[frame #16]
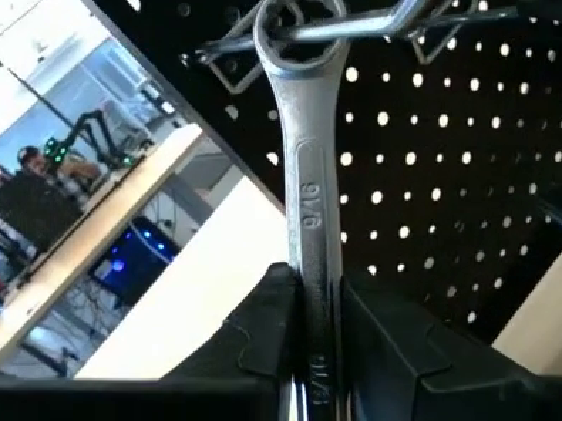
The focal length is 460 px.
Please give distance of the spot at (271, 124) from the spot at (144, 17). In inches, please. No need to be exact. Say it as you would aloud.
Two inches.
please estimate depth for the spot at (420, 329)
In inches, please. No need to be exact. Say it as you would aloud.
Three inches.
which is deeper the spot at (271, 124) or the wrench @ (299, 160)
The spot at (271, 124).
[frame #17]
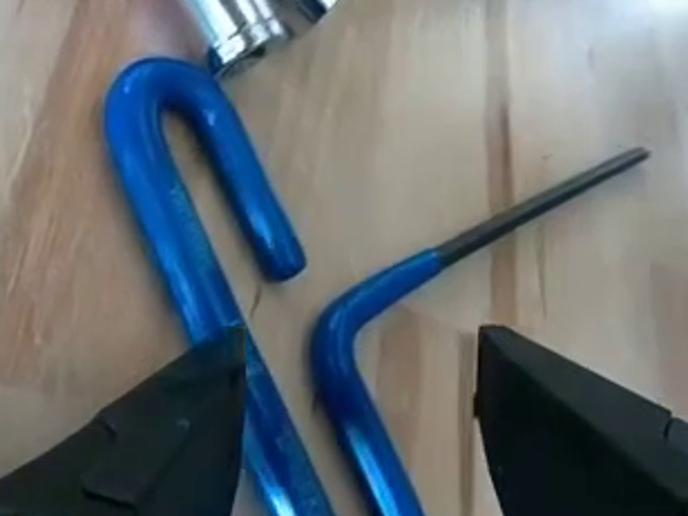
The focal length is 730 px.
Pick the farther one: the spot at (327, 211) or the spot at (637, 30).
The spot at (637, 30).
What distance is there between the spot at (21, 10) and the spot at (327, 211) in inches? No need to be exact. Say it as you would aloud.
Three inches.
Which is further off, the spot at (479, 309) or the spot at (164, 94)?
The spot at (479, 309).
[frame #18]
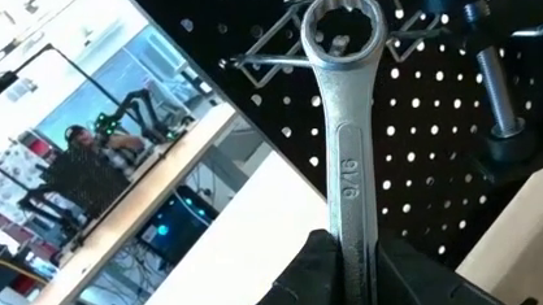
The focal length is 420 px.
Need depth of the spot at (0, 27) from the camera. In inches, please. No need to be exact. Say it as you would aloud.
One hundred forty-five inches.
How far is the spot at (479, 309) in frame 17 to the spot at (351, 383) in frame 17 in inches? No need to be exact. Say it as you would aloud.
Two inches.
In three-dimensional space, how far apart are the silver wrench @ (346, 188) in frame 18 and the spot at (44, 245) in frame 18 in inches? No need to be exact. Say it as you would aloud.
One hundred twenty-two inches.
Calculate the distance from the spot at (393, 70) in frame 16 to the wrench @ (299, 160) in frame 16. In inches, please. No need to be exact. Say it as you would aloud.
Five inches.
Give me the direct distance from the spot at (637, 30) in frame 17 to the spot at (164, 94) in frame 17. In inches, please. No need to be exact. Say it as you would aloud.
Nine inches.
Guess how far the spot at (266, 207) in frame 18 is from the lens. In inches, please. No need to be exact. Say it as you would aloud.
Thirty inches.
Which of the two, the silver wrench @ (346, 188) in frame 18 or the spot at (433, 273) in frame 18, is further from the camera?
The silver wrench @ (346, 188) in frame 18.
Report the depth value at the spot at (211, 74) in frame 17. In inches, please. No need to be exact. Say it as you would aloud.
Five inches.
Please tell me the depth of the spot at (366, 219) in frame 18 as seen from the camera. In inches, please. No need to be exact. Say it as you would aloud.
Four inches.
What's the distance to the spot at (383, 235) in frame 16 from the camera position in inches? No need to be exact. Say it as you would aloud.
Eight inches.
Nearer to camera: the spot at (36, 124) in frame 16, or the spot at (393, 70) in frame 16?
The spot at (393, 70) in frame 16.
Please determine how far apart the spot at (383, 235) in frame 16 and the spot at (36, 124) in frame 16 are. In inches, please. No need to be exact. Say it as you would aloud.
One hundred thirty-nine inches.
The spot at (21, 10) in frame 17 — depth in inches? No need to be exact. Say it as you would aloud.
Five inches.
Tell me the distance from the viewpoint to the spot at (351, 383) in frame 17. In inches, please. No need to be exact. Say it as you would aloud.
Five inches.
